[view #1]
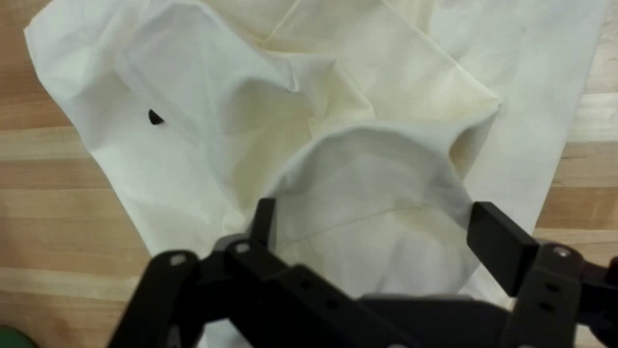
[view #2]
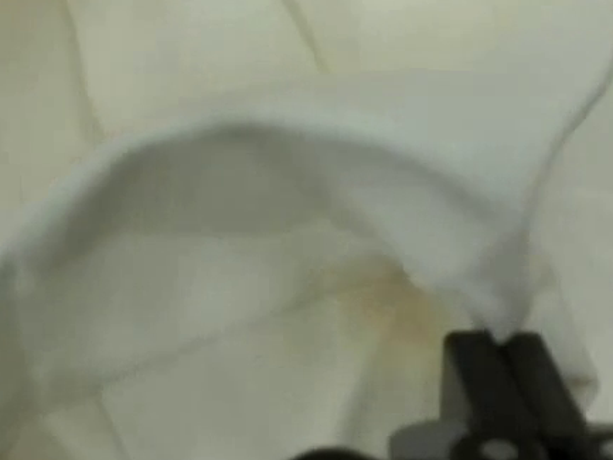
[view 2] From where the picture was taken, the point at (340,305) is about 221 millimeters away.
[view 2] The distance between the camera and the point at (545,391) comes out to 143 millimeters.
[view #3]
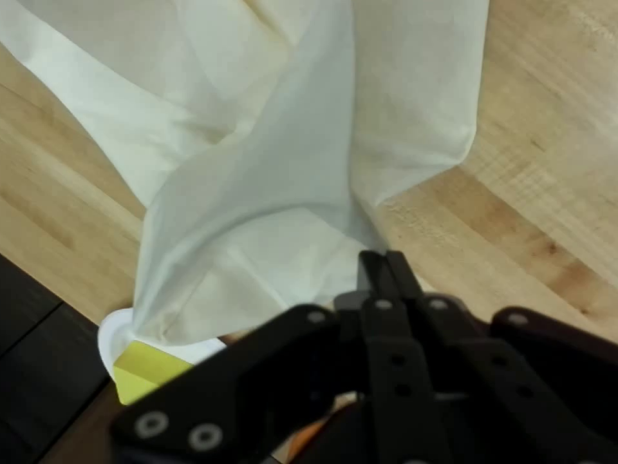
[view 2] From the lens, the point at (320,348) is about 224 millimeters away.
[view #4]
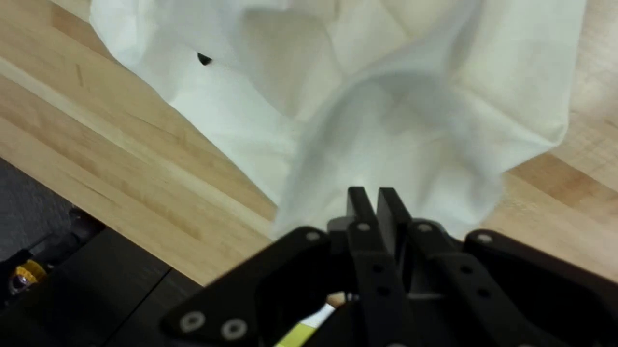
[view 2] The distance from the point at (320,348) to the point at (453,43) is 71 millimeters.
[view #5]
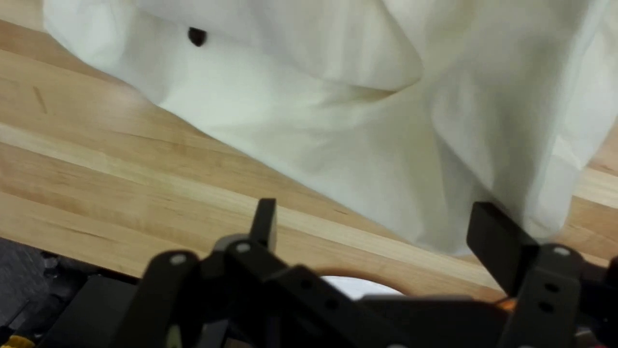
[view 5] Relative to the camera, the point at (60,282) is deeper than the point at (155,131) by 1830 millimeters.
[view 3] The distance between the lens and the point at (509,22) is 217 millimeters.
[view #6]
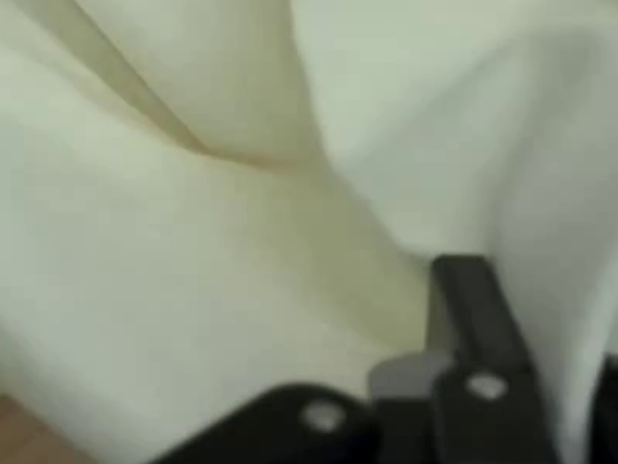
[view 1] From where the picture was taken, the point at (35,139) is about 299 millimeters away.
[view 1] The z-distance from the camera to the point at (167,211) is 282 millimeters.
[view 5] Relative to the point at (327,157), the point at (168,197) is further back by 104 millimeters.
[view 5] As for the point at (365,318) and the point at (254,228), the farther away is the point at (254,228).
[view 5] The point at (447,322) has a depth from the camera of 86 millimeters.
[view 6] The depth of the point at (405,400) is 132 millimeters.
